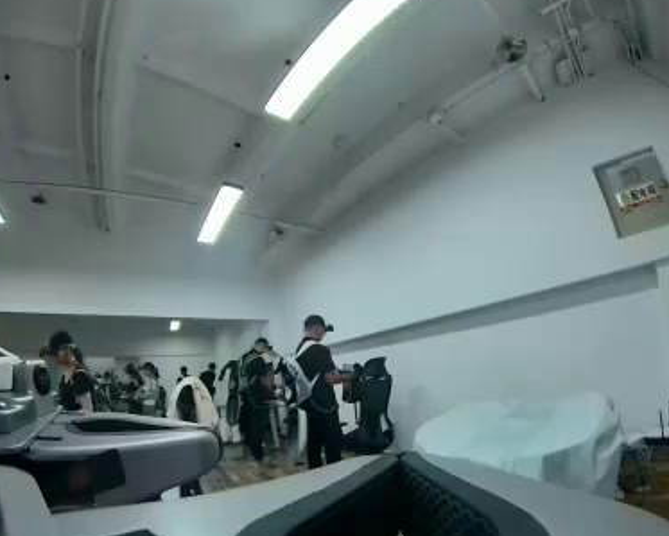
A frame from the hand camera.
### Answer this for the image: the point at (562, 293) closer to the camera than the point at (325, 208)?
Yes

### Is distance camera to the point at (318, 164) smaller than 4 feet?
No

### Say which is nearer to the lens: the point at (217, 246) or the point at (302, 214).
The point at (302, 214)

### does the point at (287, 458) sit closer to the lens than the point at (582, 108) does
No

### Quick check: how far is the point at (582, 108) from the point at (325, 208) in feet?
9.3 feet

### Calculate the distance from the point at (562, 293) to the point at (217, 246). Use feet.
15.4 feet

